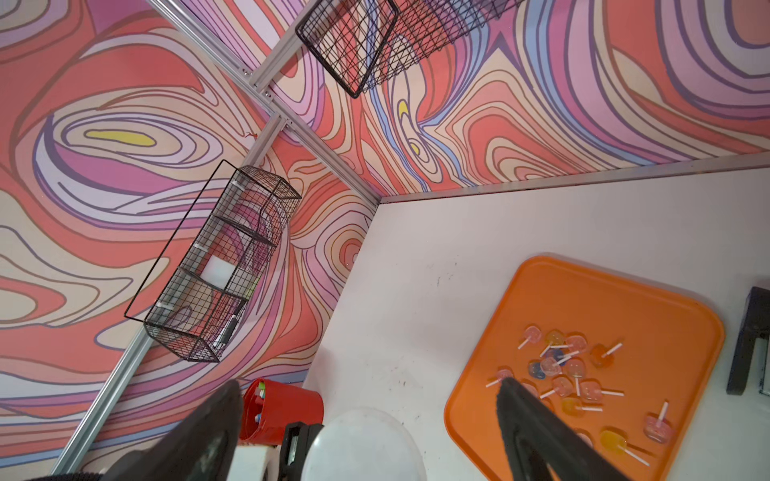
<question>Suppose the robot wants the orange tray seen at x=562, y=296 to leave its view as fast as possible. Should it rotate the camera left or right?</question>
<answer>Left.</answer>
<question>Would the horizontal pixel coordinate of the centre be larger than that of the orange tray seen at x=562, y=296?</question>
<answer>No.</answer>
